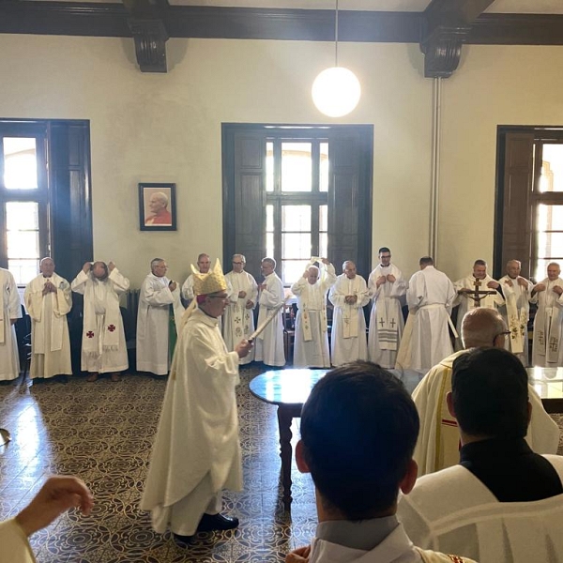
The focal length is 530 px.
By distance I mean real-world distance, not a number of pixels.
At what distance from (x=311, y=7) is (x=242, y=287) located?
422cm

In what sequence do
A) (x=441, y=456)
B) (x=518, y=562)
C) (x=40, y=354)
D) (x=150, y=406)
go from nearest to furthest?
(x=518, y=562) → (x=441, y=456) → (x=150, y=406) → (x=40, y=354)

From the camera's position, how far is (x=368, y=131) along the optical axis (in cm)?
839

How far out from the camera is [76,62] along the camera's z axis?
790cm

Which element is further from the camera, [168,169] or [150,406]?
[168,169]

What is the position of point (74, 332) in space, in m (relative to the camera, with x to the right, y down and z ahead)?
(-2.92, 0.72, 7.48)

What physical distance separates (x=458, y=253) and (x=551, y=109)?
2708mm

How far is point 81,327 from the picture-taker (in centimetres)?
754

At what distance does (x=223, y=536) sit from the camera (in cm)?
329

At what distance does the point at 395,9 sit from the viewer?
311 inches

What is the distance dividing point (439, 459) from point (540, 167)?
7.45 metres

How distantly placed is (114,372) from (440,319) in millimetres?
4574

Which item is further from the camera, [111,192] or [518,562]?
[111,192]

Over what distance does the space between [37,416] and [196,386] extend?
331cm

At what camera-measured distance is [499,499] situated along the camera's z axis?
1.27 metres

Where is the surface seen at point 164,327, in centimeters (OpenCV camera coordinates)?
(-166, 65, 753)

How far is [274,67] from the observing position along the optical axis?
26.7ft

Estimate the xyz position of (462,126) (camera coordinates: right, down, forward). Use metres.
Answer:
(2.85, -2.45, 8.37)

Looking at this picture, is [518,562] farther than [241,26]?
No

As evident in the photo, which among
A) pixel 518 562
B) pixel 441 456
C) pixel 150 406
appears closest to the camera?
pixel 518 562

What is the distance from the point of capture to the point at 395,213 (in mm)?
8422

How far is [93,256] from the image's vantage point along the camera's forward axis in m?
8.13

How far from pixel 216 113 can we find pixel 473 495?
764 cm
